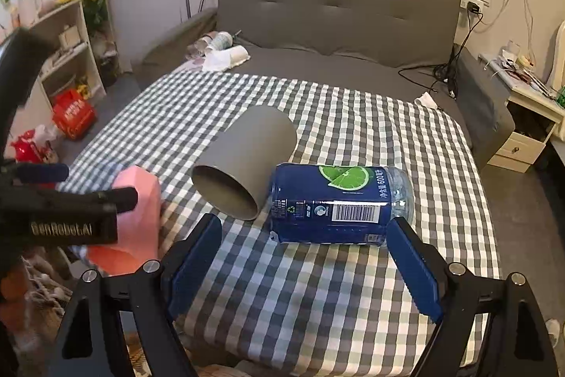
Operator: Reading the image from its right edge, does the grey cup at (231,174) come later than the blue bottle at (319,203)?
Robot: Yes
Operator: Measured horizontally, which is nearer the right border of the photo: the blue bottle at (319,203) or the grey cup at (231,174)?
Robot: The blue bottle
